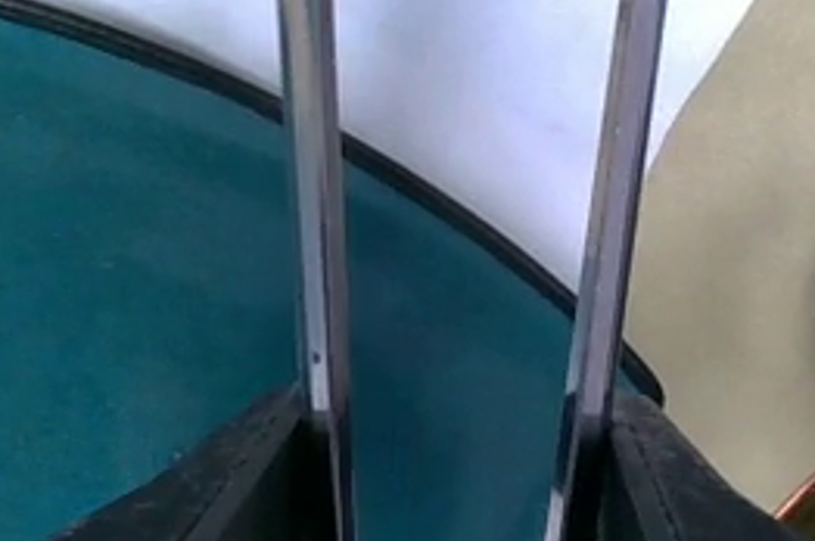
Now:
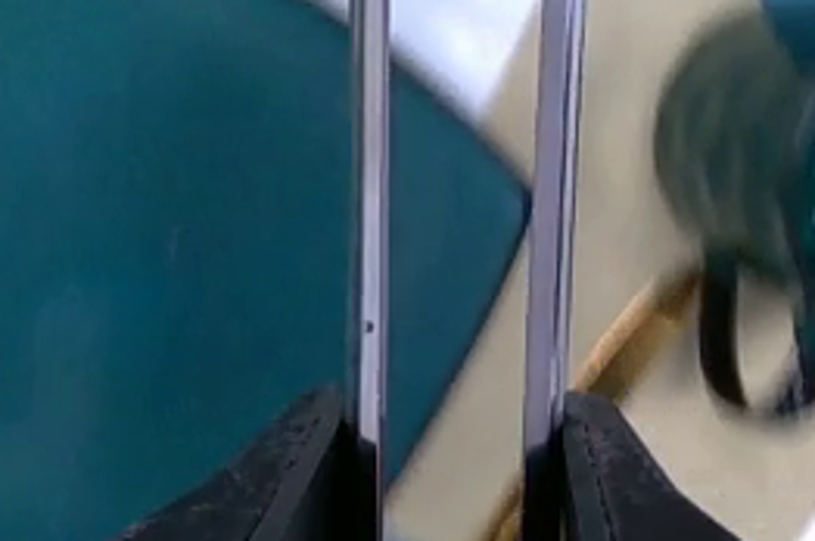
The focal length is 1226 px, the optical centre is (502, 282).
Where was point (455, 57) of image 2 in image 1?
[552, 206]
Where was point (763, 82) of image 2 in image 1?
out of view
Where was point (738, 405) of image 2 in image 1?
out of view
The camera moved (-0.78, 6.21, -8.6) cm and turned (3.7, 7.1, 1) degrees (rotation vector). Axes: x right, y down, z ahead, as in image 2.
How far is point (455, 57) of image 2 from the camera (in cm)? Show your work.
In image 1: (552, 206)
Lens distortion: small
With the camera's turn undone = (552, 206) rotated by (-3.7, -7.1, -1) degrees = (399, 286)
Disparity in y = 286 - 57 = 229 px
Pixels from centre = 286 - 282 = 4 px
Depth = (focal length * move down - pixels from centre * move ahead) / disparity = (1226 * 6.21 - 4 * (-8.6)) / 229 = (7613.46 - (-34.4)) / 229 = 7647.86 / 229 = 33.4 cm
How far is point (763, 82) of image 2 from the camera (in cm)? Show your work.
In image 1: out of view, so can't triangulate
Depth by eye ~ 30.7 cm
